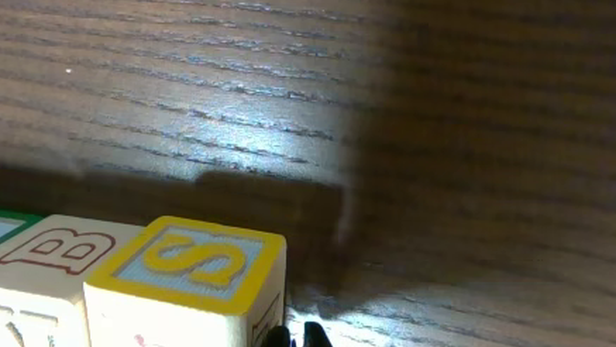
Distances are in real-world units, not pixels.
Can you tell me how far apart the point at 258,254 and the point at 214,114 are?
2.9cm

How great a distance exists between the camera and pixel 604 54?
2.99 inches

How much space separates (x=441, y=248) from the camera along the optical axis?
92 millimetres

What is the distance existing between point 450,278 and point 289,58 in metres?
0.054

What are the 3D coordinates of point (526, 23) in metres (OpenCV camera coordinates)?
(0.035, -0.024, 0.077)

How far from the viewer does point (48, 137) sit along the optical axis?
0.102 m

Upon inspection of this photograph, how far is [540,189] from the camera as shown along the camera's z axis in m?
0.084

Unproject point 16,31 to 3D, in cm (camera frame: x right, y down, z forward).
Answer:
(-6.2, -3.0, 9.5)

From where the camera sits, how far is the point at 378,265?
9.5cm

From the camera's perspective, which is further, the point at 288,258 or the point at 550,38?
the point at 288,258

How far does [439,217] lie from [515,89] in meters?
0.027

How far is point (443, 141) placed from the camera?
0.085 metres

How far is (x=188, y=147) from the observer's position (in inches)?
3.76

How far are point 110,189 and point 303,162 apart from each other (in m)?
0.046

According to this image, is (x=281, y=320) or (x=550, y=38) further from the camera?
(x=281, y=320)

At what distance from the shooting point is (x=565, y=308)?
0.090 meters

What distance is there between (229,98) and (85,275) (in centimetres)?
4.4

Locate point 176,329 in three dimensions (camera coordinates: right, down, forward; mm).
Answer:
(-22, 26, 73)

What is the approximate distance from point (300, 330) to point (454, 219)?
0.143 feet

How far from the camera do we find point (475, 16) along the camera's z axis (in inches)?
3.06
